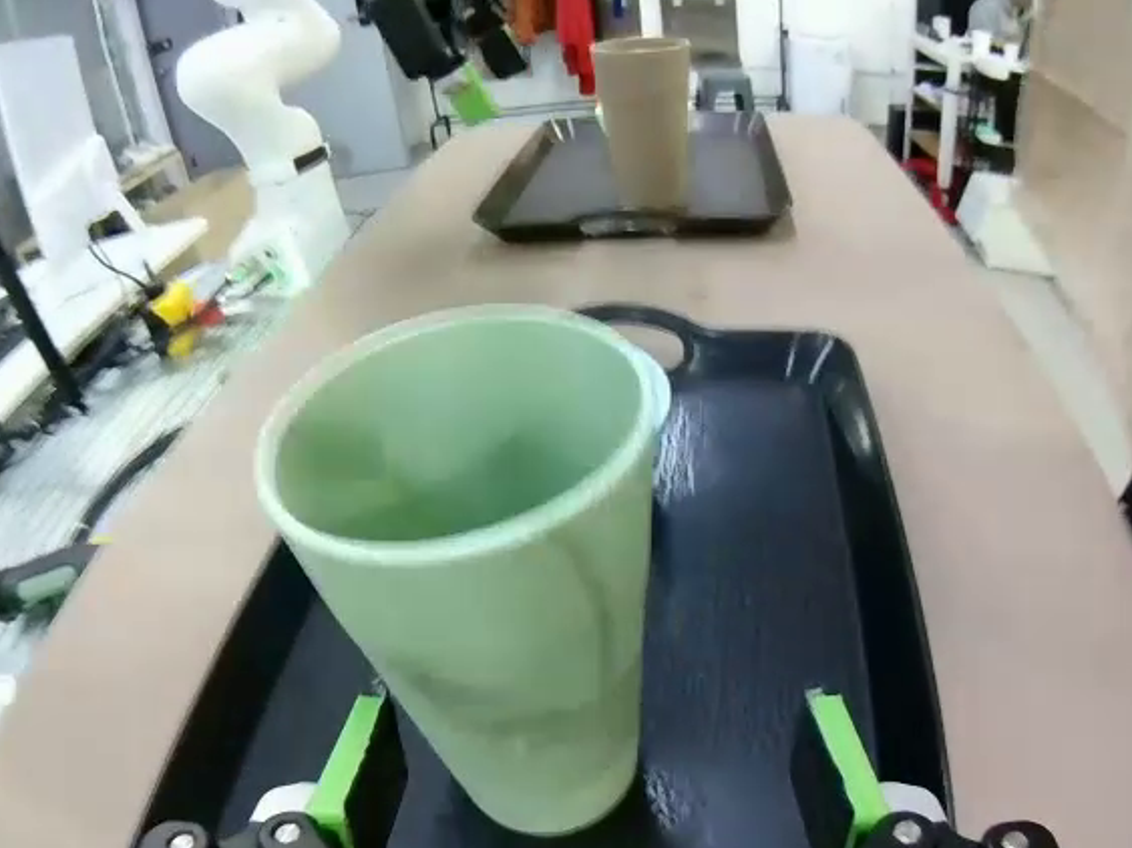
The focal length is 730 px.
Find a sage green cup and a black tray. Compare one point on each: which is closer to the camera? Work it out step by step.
Sage green cup: pixel (455, 469), depth ≈ 20.2 cm
Black tray: pixel (553, 193), depth ≈ 71.6 cm
Comparison: 20.2 < 71.6
Answer: sage green cup
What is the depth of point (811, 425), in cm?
39.2
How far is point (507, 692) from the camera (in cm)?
15.6
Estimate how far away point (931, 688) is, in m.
0.24
